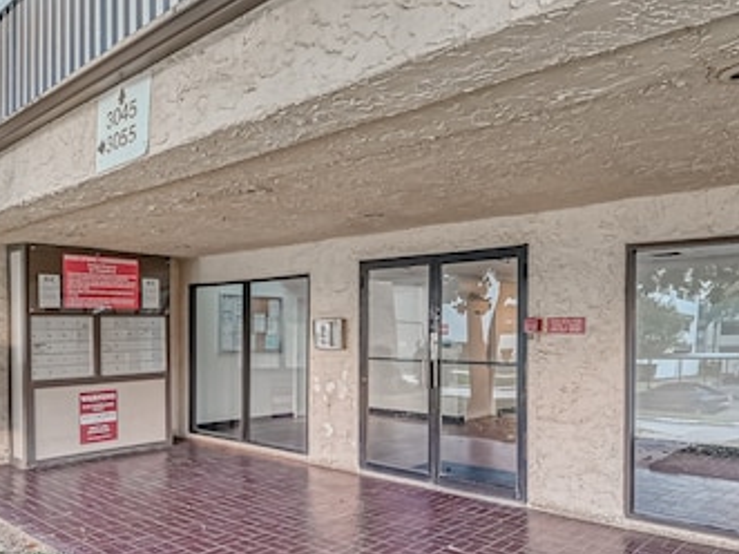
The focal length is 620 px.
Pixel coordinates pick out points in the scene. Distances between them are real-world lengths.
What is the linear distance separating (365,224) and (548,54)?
3937mm

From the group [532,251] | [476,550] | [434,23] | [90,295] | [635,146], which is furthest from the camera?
[90,295]

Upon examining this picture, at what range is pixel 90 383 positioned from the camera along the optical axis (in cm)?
756

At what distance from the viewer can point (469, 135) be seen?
317 cm

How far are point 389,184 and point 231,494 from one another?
133 inches

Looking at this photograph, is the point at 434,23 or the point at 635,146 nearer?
the point at 434,23

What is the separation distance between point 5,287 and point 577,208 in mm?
6312

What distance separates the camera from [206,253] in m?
8.21

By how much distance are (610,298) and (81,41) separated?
4028 millimetres

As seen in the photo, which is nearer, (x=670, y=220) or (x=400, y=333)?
(x=670, y=220)

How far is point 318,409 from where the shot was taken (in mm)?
6951

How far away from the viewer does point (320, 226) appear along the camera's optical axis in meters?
6.01

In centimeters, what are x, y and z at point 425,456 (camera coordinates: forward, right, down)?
(604, 57, 180)

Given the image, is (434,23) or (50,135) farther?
(50,135)

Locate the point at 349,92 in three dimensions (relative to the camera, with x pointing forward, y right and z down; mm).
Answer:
(2304, -59, -647)

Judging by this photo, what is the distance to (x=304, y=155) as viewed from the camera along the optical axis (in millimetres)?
3436

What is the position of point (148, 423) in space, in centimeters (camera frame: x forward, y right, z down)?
(799, -274, 187)

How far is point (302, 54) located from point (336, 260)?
14.7 ft

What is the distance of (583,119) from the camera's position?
292 cm

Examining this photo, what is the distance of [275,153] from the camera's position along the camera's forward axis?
3.34m

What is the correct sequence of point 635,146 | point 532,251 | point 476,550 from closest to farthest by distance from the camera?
1. point 635,146
2. point 476,550
3. point 532,251

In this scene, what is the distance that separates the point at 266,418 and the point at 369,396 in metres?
1.92

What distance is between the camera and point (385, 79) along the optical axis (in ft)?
7.17
